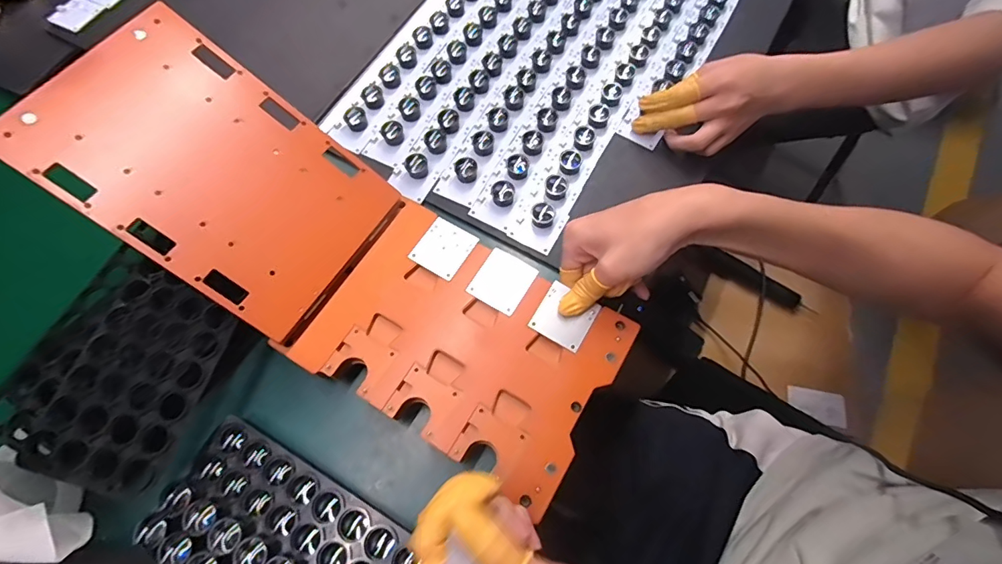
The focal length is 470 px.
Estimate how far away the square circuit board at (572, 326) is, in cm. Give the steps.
Opposite edges: (540, 302), (589, 331)
Actual size: about 4.6 cm
Size in pixels = sqrt((589 - 540)^2 + (331 - 302)^2) = 57 px
Distance = focal length * actual size / size in pixels = 470 * 4.6 / 57 = 37.9 cm
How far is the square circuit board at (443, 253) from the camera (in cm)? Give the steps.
Opposite edges: (458, 227), (427, 270)
Actual size: about 4.7 cm
Size in pixels = sqrt((458 - 427)^2 + (270 - 227)^2) = 53 px
Distance = focal length * actual size / size in pixels = 470 * 4.7 / 53 = 41.7 cm
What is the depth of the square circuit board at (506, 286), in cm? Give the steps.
Opposite edges: (515, 256), (486, 304)
Actual size: about 4.8 cm
Size in pixels = sqrt((515 - 486)^2 + (304 - 256)^2) = 56 px
Distance = focal length * actual size / size in pixels = 470 * 4.8 / 56 = 40.3 cm
